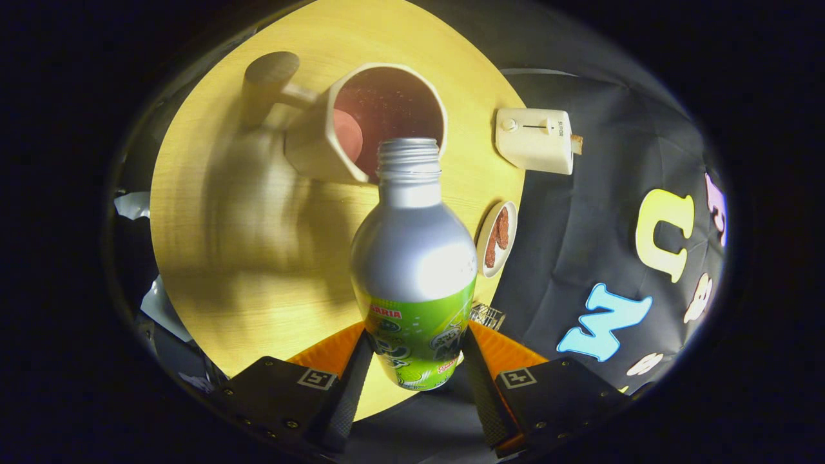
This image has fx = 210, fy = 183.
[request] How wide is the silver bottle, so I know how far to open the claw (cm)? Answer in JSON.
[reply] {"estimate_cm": 5.7}
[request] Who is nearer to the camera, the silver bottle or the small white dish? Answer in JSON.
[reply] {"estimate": "silver bottle"}
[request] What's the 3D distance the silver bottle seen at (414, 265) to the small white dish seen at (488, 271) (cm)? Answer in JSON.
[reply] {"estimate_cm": 45.4}
